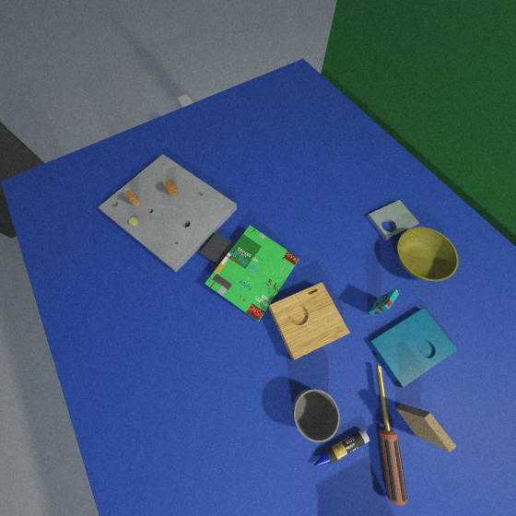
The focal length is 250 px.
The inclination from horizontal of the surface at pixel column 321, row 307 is 0 degrees.
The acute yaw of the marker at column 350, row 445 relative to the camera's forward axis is 65 degrees.
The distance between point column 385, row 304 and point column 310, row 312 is 4 in.
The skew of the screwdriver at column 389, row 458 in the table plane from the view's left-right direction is 88 degrees.
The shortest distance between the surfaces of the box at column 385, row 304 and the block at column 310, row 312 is 2 in.
